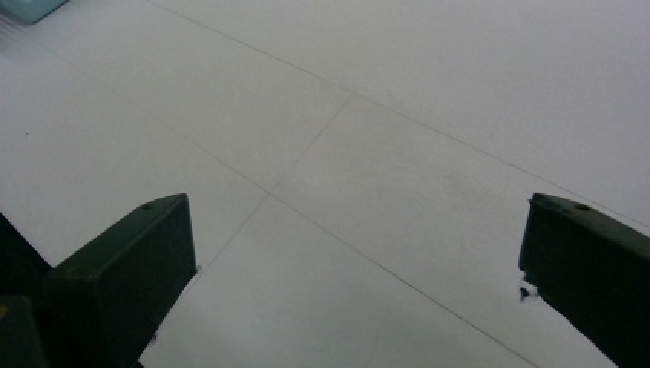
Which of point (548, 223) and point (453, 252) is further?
point (453, 252)

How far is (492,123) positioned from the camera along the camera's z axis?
0.687ft

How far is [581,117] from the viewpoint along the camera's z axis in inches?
8.09

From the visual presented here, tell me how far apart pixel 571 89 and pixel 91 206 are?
319mm

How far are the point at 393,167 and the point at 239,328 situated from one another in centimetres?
12.3

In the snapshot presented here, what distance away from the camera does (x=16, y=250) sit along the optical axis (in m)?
0.198

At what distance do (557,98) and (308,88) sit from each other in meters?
0.164

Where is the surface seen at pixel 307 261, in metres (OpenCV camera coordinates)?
(-0.009, 0.042, 0.180)

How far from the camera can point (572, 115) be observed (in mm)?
206

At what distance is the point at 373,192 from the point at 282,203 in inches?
2.11

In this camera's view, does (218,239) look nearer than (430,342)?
No

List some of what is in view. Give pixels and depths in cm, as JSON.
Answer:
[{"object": "white table", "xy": [430, 92], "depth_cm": 22.6}]

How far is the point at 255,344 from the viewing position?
16.3 centimetres

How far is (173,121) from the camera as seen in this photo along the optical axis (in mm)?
237

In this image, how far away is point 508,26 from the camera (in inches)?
9.76

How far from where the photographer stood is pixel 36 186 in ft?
0.728

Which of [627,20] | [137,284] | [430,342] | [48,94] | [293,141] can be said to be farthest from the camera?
[48,94]

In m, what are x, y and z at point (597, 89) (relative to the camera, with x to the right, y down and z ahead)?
(0.177, -0.061, 0.214)
